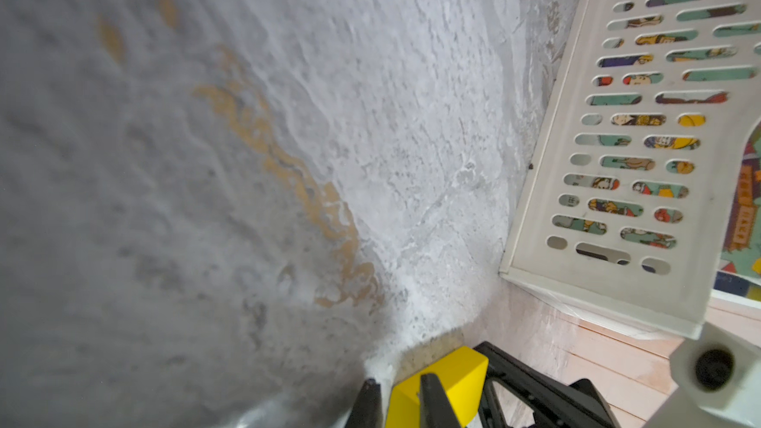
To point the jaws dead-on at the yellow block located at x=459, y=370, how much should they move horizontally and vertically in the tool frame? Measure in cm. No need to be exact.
3 cm right, 3 cm down
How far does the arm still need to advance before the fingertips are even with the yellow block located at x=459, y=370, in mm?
28 mm
